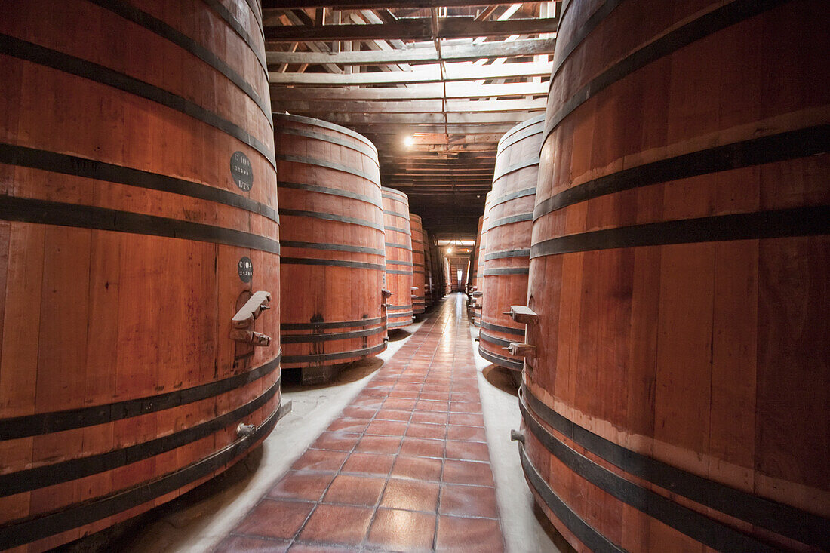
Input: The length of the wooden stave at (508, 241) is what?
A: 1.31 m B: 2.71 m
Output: B
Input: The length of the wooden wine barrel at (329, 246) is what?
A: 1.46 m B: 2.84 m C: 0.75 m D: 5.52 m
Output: B
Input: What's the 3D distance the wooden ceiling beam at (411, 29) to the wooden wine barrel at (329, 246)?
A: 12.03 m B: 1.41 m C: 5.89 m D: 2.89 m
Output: D
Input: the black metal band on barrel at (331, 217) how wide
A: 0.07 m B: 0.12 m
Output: A
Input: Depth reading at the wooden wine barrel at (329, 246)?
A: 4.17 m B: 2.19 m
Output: A
